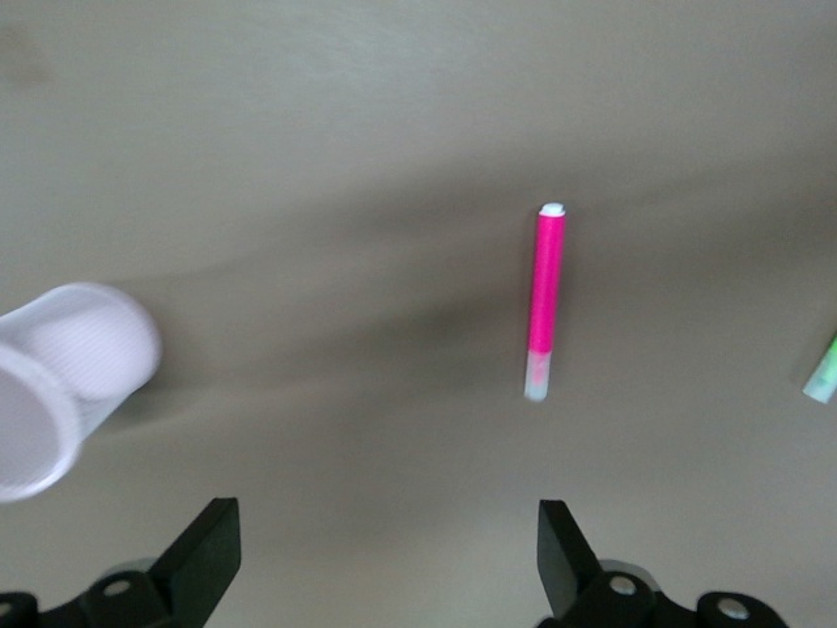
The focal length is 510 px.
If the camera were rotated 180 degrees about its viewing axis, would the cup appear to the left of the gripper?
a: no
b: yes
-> a: no
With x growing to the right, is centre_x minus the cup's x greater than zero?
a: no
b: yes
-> b: yes
